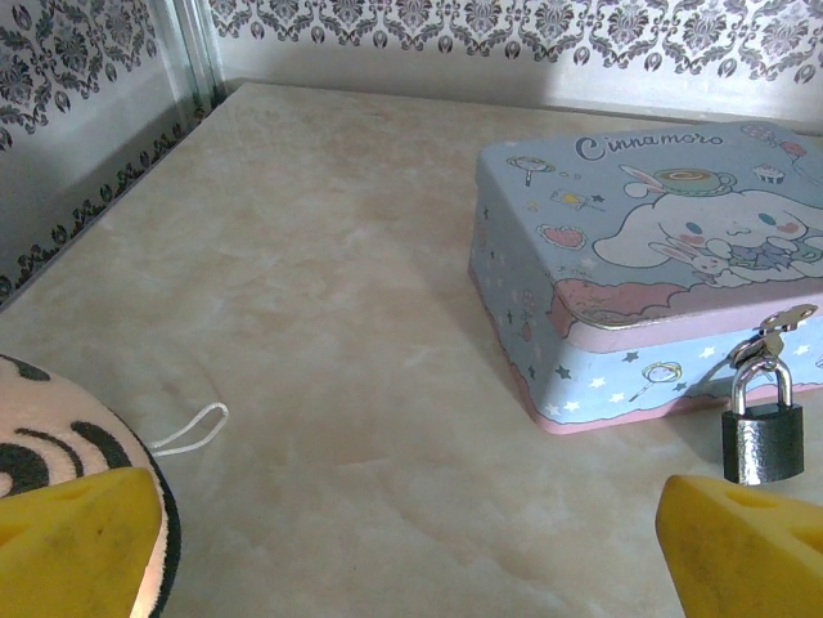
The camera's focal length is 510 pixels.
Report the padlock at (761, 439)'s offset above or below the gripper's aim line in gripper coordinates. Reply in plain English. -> It's 6.0 cm down.
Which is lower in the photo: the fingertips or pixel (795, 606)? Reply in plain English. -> Pixel (795, 606) is lower in the photo.
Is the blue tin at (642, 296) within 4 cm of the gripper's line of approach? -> Nope
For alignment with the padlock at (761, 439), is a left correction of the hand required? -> Nope
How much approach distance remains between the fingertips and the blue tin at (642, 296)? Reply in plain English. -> Approx. 9.6 cm.
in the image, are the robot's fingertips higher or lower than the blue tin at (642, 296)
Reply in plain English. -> In the image, the robot's fingertips appear lower than the blue tin at (642, 296).
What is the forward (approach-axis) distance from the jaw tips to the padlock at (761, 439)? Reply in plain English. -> About 8.8 cm along the axis.
